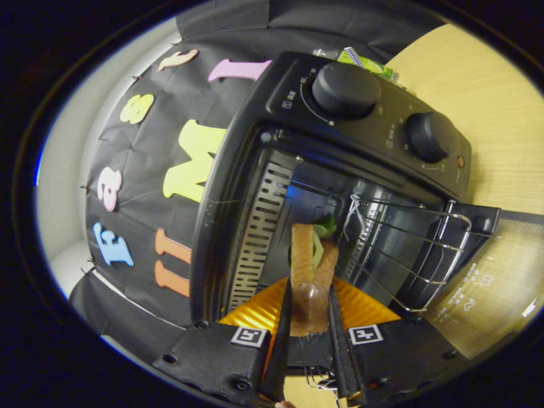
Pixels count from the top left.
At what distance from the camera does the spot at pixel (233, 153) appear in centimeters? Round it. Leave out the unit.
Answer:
11
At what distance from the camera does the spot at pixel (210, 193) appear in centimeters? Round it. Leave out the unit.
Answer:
11
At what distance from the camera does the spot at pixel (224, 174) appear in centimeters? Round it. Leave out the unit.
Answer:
11
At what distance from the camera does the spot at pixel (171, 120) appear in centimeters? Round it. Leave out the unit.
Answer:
66
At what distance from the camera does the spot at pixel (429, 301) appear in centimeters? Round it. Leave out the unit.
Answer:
9
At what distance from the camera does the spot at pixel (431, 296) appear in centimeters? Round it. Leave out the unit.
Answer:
10
